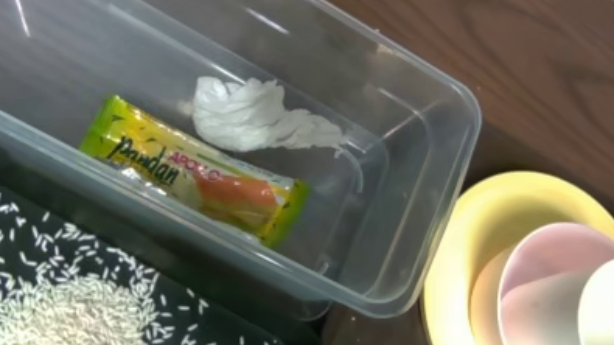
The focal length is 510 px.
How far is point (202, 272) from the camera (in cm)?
30.6
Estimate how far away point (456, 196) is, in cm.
24.6
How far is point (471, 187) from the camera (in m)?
0.357
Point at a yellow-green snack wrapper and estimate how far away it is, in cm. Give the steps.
Location: (249, 198)
Opposite edges: (96, 119), (294, 218)
Size in pixels = sqrt((294 - 96)^2 + (218 - 119)^2) = 221 px
True size: about 13.2 cm
Depth = focal length * true size / size in pixels = 510 * 13.2 / 221 = 30.5 cm
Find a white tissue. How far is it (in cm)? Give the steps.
Location: (241, 118)
Opposite edges: (193, 113), (325, 118)
Size in pixels = sqrt((325 - 193)^2 + (118 - 113)^2) = 132 px
True size: about 8.4 cm
Depth = focal length * true size / size in pixels = 510 * 8.4 / 132 = 32.5 cm
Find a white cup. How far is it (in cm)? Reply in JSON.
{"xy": [594, 322], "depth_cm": 27.4}
